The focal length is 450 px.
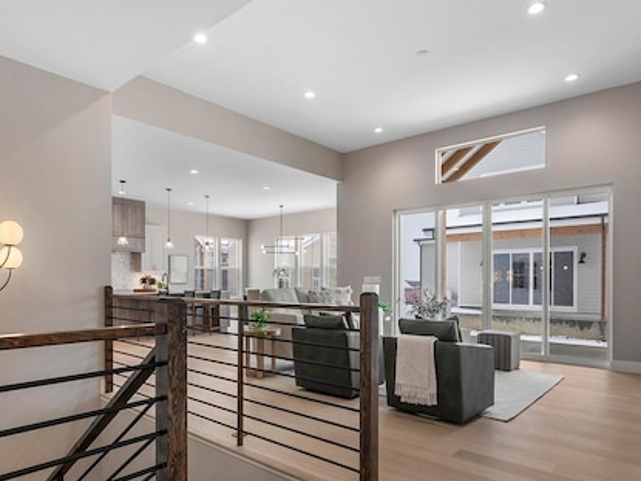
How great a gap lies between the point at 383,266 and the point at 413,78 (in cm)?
311

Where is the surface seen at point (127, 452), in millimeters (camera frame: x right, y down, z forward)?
(-1697, 1861, 3735)

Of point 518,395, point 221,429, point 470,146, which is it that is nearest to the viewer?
point 221,429

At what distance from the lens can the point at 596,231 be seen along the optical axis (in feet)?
19.5

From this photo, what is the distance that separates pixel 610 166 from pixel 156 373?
19.6 feet

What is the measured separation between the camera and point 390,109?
6.17 meters

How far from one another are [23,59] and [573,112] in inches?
235

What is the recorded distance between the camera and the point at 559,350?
6053 mm

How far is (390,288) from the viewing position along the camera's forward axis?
24.1 feet

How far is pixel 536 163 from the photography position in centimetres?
633

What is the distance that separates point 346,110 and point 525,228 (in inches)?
115

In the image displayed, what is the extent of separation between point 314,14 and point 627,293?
184 inches

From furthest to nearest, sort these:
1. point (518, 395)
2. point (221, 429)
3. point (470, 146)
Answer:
point (470, 146), point (518, 395), point (221, 429)

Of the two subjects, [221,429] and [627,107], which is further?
[627,107]

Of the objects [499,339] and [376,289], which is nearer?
[499,339]

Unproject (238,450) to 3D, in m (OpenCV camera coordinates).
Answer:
(-0.55, 1.42, 2.91)

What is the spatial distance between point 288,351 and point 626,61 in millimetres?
4773

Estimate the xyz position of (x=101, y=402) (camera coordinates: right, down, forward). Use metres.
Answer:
(-1.94, 1.44, 3.78)

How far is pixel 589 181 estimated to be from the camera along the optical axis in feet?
19.1

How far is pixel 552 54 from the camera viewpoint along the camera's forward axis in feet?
15.9

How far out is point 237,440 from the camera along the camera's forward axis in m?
3.04

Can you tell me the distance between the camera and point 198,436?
319cm

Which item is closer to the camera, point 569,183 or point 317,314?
point 317,314
